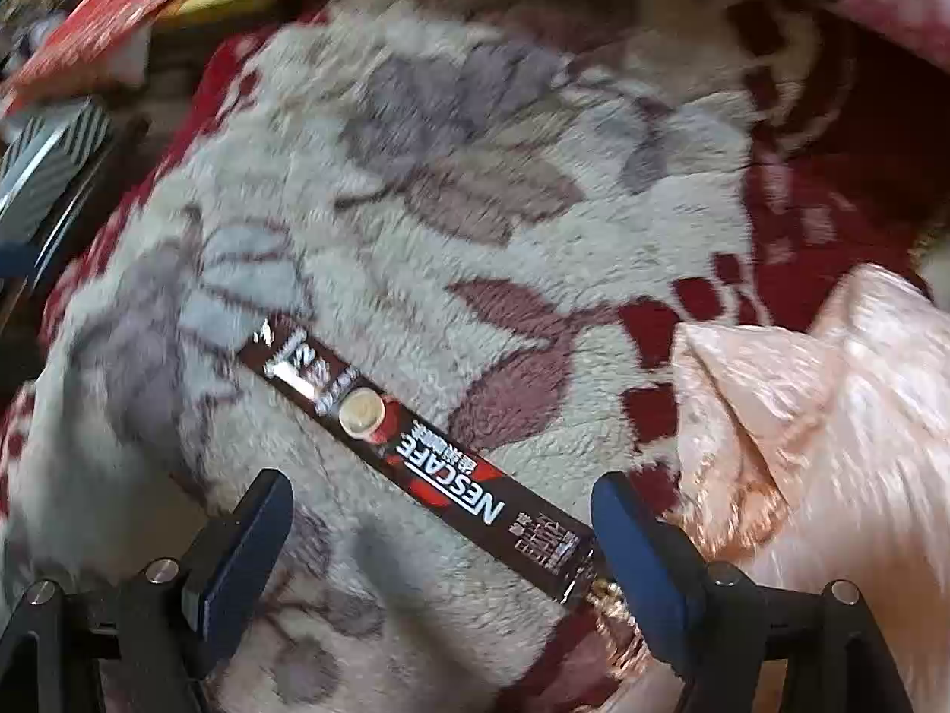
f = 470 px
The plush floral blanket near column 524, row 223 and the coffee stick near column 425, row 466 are 105 mm apart.
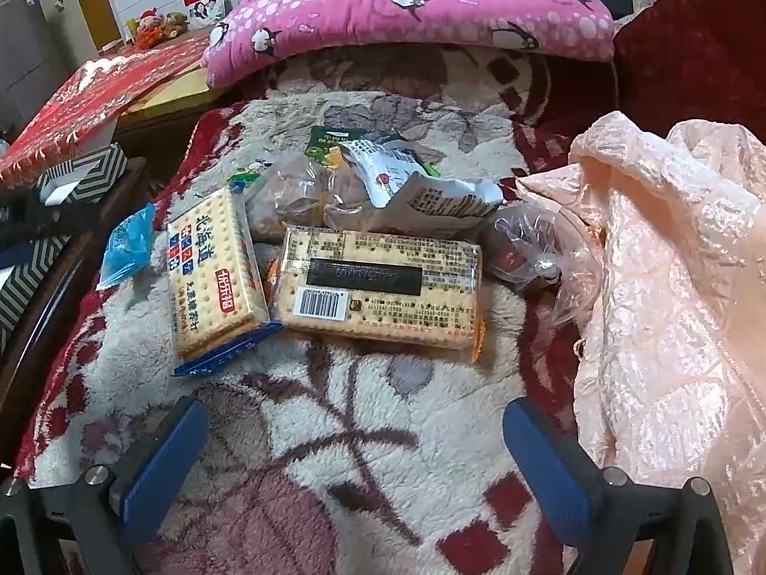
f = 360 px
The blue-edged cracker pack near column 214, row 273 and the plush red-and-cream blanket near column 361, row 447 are 121 mm apart.
